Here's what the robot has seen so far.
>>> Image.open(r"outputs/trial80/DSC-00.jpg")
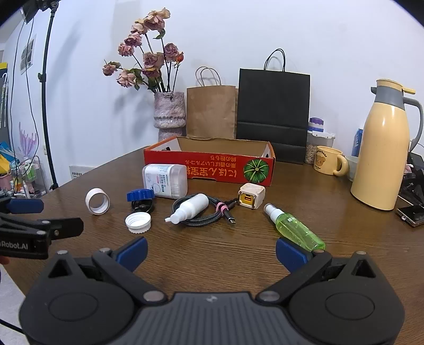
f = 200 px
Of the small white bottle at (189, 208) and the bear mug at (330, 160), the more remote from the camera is the bear mug.
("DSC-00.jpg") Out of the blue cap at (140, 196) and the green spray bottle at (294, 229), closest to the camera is the green spray bottle.
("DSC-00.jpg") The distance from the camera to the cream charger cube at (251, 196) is 0.36 metres.
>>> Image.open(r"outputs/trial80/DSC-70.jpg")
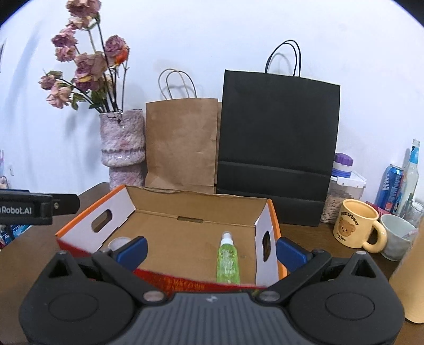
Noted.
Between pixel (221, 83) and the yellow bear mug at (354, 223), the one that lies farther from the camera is pixel (221, 83).
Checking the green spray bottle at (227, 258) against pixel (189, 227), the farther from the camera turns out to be pixel (189, 227).
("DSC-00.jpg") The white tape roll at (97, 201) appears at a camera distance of 0.36 metres.
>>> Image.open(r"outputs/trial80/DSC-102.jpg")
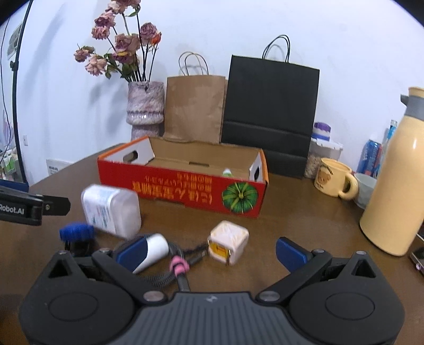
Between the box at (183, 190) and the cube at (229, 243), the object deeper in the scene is the box.
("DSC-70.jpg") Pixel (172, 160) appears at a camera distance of 0.50 metres.
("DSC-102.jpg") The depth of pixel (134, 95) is 0.55 metres.
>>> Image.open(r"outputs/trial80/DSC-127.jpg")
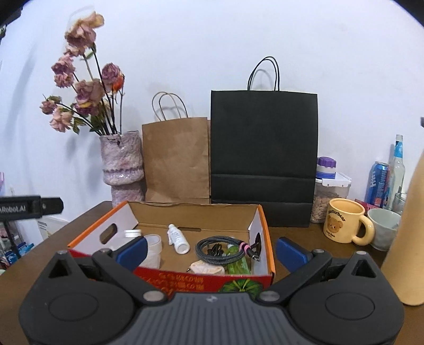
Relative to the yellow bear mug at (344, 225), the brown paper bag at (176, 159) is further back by 0.17 metres.
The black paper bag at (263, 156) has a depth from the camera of 0.44 metres.
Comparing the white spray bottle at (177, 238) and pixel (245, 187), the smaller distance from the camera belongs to the white spray bottle at (177, 238).
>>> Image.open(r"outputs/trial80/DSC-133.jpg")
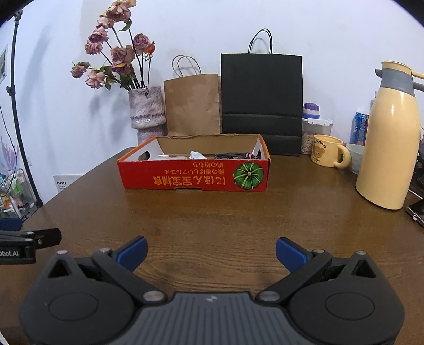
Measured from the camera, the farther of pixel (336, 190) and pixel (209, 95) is pixel (209, 95).
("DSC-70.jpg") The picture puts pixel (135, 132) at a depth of 0.48 metres.
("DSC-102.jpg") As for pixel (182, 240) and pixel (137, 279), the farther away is pixel (182, 240).
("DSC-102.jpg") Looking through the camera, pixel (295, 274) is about 0.07 metres away.
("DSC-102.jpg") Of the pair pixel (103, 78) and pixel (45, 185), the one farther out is pixel (103, 78).
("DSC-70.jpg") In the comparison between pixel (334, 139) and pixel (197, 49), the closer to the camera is pixel (334, 139).
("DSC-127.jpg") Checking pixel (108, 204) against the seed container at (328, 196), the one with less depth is the seed container at (328, 196).
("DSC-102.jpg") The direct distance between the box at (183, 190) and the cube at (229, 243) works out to 0.15 metres.
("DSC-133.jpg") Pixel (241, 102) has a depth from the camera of 0.57 metres.
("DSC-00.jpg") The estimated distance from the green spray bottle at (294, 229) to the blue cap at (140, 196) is 0.26 metres.
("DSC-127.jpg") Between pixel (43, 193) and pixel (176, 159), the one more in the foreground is pixel (176, 159).
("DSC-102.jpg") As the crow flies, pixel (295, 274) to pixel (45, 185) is 0.56 metres.
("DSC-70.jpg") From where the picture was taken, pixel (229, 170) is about 0.43 metres away.
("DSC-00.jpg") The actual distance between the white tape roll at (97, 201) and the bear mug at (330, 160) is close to 0.66 metres.
